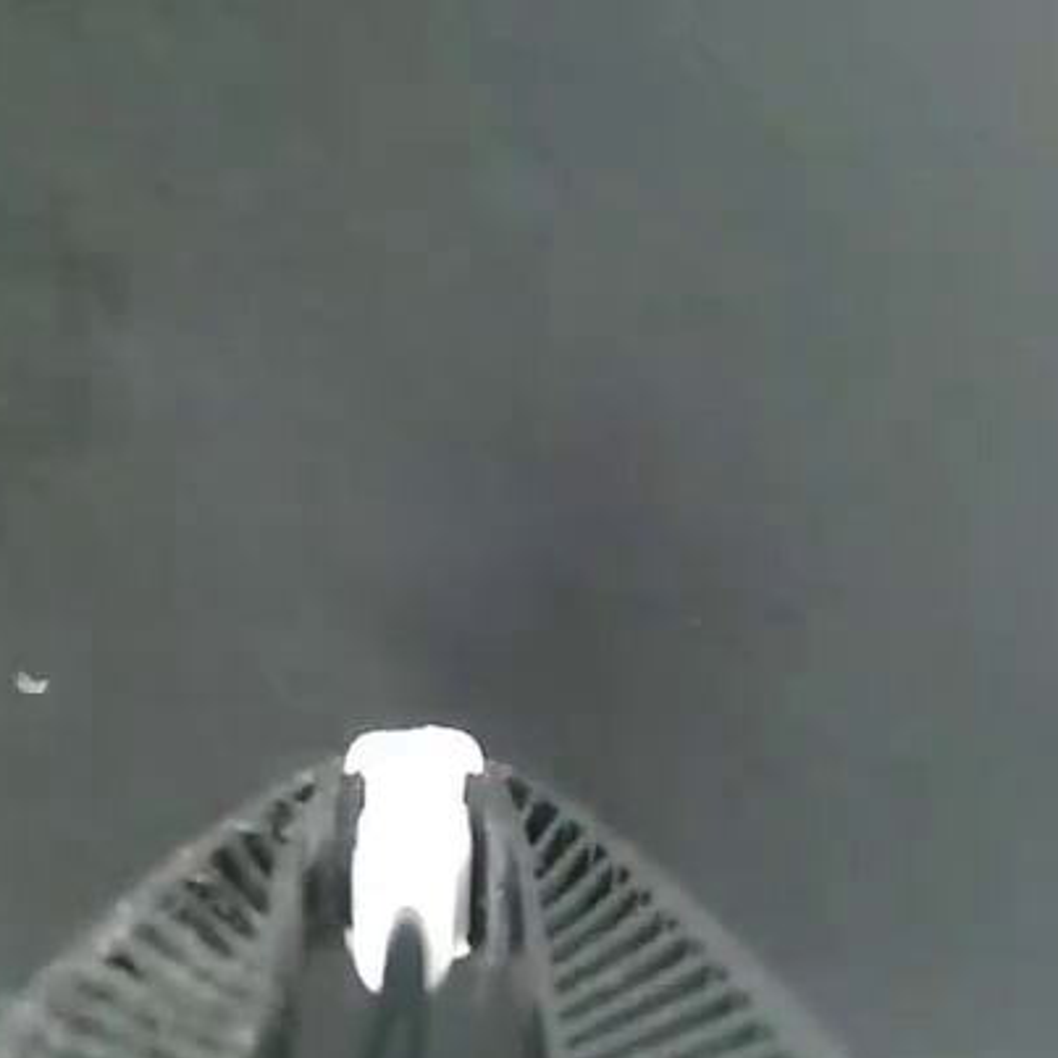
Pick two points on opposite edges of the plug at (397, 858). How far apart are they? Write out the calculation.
True span ≈ 1.2 cm
Endpoints: (353, 858), (471, 858)
Span in pixels = 471 − 353 = 118 px
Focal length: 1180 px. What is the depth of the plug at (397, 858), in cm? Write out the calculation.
Distance from the camera = focal length × true span ÷ span in pixels = 1180 × 1.2 ÷ 118 = 12.0 cm
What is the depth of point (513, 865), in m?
0.112
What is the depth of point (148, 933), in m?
0.097
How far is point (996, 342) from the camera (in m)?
0.285
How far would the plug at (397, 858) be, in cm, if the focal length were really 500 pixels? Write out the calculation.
Distance from the camera = focal length × true span ÷ span in pixels = 500 × 1.2 ÷ 118 = 5.1 cm
